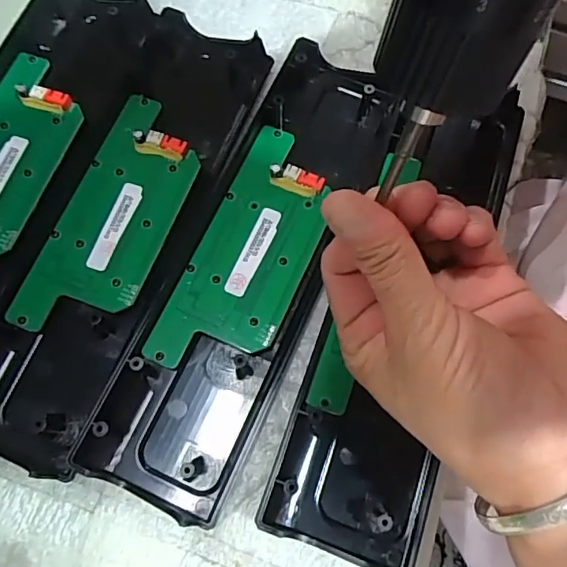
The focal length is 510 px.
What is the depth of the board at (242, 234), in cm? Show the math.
Edge pixels: (293, 136), (168, 369)
True span ≈ 13.2 cm
Span in pixels = √((293 - 168)² + (369 - 136)²) = 264 px
Distance = focal length × true span / span in pixels = 510 × 13.2 / 264 = 25.5 cm
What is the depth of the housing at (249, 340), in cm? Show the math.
Edge pixels: (369, 73), (141, 497)
True span ≈ 24.3 cm
Span in pixels = √((369 - 141)² + (497 - 73)²) = 481 px
Distance = focal length × true span / span in pixels = 510 × 24.3 / 481 = 25.8 cm
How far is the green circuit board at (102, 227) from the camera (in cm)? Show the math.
Edge pixels: (157, 101), (25, 330)
True span ≈ 13.4 cm
Span in pixels = √((157 - 25)² + (330 - 101)²) = 264 px
Distance = focal length × true span / span in pixels = 510 × 13.4 / 264 = 25.9 cm
